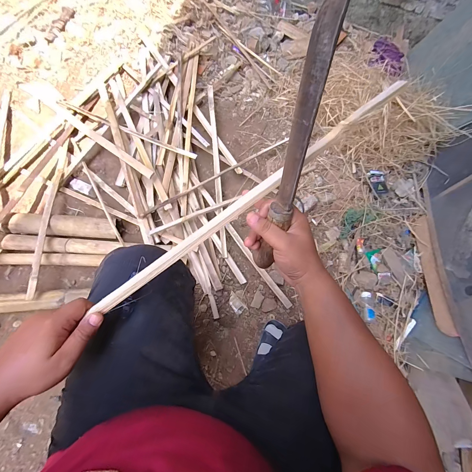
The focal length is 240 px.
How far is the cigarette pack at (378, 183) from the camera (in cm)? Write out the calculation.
Edges: (370, 170), (379, 196)
Physical span ≈ 10.4 cm
Span in pixels = sqrt((379 - 370)^2 + (196 - 170)^2) = 28 px
Distance = focal length * physical span / span in pixels = 240 * 10.4 / 28 = 89.1 cm
